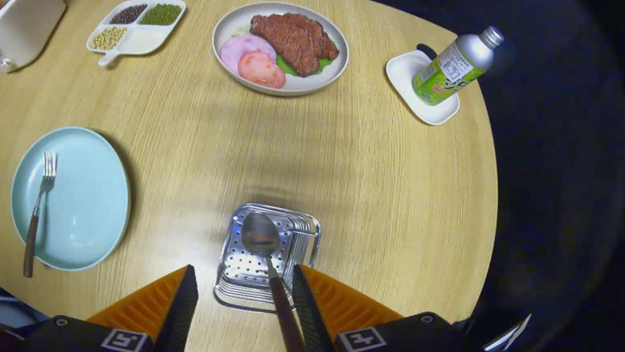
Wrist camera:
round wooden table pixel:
<206, 129>
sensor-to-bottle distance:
0.300 m
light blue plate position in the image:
<84, 202>
